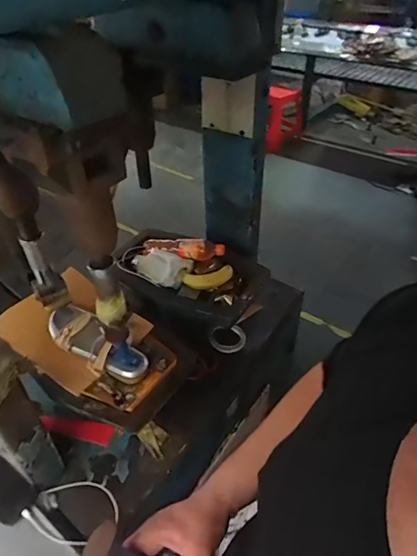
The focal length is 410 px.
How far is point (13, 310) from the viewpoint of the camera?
96.0cm

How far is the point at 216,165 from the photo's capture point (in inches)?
42.18

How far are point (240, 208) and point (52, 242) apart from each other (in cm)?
53.1

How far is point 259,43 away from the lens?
71.6 cm

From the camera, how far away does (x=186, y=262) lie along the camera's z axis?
1110 millimetres

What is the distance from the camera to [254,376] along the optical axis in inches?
44.44

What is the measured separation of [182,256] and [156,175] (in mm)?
1522

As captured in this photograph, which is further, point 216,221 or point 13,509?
point 216,221

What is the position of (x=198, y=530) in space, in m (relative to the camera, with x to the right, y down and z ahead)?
(-0.010, 0.268, 0.433)

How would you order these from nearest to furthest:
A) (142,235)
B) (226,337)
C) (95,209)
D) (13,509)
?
(95,209) < (13,509) < (226,337) < (142,235)

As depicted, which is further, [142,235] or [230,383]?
[142,235]

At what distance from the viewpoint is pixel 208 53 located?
73.4cm

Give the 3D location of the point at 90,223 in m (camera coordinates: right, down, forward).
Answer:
(-0.170, -0.078, 0.588)

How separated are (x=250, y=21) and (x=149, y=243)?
65.9 centimetres

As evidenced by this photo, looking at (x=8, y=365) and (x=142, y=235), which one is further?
(x=142, y=235)

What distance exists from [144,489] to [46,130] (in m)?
0.70

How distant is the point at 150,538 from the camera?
42.5cm

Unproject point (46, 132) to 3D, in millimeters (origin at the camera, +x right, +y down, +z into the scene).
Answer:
(-180, -162, 455)

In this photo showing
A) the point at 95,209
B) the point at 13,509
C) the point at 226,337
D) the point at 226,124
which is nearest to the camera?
the point at 95,209

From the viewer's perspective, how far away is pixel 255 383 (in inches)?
44.79

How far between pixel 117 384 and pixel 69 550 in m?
0.29

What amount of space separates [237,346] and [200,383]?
138mm

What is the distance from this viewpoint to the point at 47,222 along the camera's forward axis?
2.564ft
